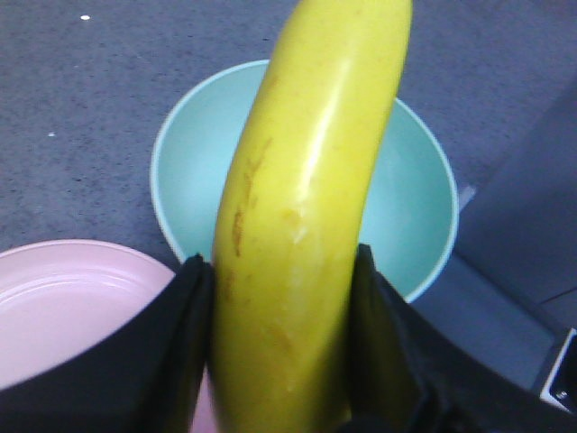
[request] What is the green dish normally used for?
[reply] Holding food
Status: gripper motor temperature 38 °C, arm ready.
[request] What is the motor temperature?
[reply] 38 °C
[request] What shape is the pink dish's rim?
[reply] The rim is round.
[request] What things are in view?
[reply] A yellow banana-like object, a pale green bowl, a pink dish and dark gripper fingers on a dark speckled surface.
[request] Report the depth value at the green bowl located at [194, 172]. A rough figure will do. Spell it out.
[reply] thirty-two centimetres
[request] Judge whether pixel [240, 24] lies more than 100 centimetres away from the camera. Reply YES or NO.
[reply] NO
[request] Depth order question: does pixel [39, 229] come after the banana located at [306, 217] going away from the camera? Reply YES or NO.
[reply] YES
